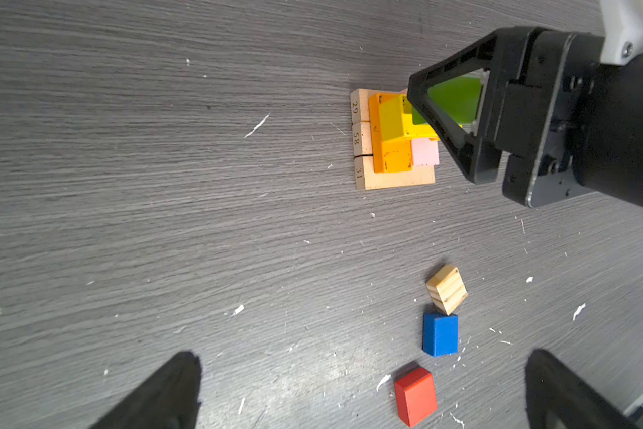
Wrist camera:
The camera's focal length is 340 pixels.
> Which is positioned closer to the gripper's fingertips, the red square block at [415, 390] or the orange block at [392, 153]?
The orange block
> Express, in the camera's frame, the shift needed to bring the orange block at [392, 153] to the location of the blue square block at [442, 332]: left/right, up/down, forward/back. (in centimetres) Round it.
Right: 5 cm, down: 14 cm and forward: 3 cm
